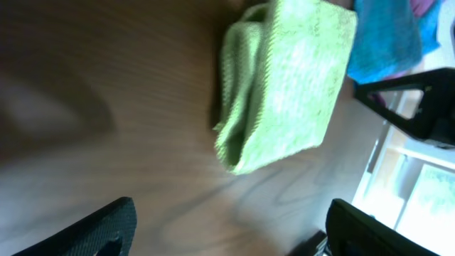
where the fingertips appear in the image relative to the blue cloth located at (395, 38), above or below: Below.
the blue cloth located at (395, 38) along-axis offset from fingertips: 30.5 centimetres.
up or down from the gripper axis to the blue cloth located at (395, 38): Up.
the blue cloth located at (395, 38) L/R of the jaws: Right.
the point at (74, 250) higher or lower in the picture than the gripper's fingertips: Lower.
